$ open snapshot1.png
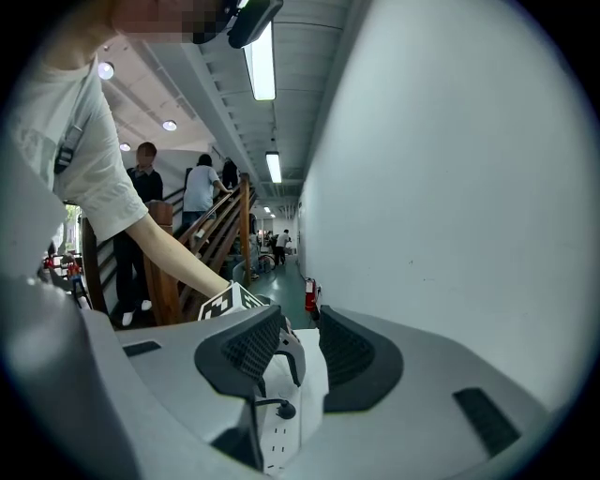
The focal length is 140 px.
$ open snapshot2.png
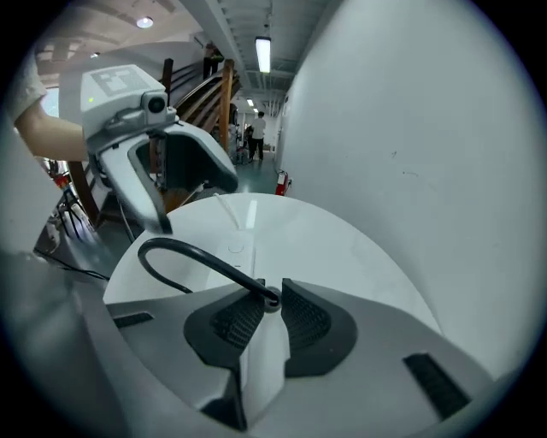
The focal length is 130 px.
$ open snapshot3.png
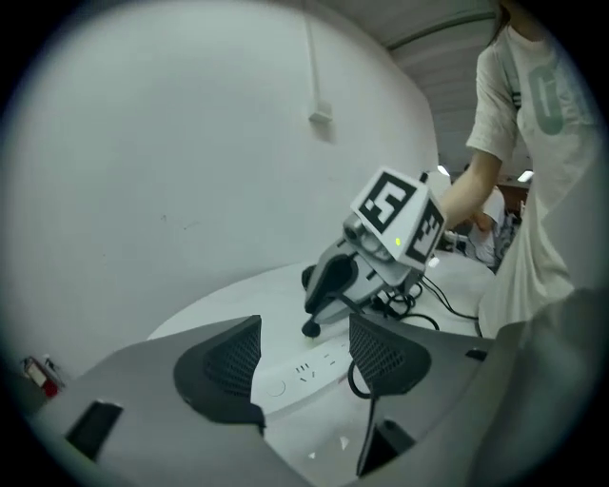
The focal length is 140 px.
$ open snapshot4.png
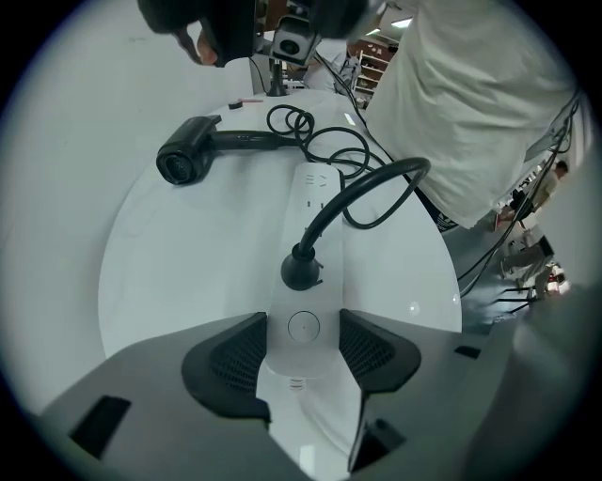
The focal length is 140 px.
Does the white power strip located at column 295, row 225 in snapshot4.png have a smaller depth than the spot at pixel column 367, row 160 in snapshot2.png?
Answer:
yes
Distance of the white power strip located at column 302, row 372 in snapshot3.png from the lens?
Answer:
0.13 m
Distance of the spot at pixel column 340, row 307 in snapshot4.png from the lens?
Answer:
0.10 m
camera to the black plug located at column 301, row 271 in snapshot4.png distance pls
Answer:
0.10 m
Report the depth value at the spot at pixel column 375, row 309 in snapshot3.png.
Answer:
0.25 m
